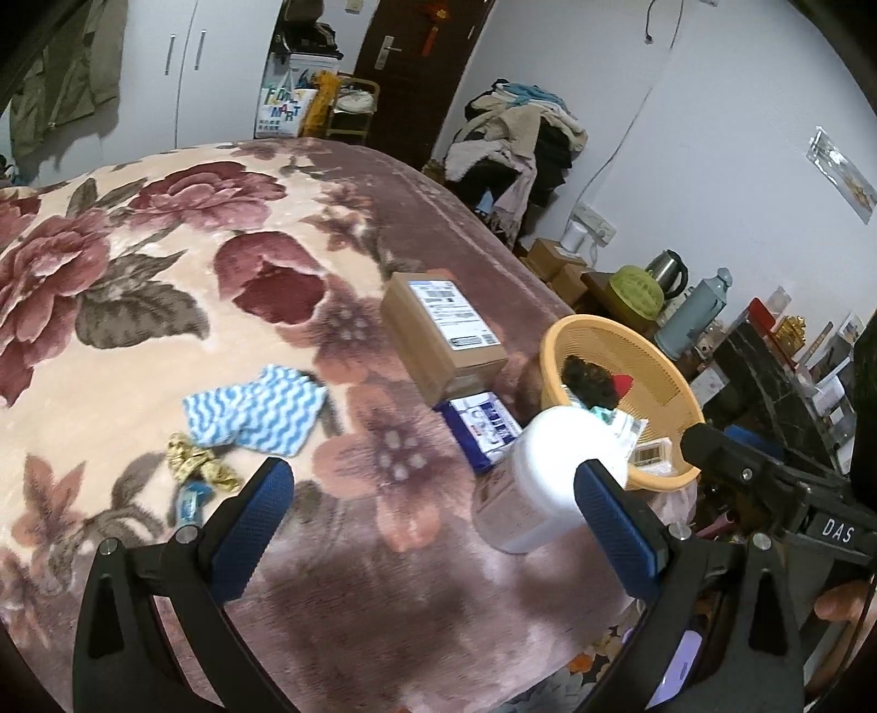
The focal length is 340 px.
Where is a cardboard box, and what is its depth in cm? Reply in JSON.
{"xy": [452, 355], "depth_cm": 36.8}
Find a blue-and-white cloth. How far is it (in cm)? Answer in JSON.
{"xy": [269, 414], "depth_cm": 29.2}
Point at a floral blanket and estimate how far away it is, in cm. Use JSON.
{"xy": [153, 281], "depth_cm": 37.3}
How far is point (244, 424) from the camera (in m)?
0.272
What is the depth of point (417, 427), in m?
0.369
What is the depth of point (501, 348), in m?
0.408
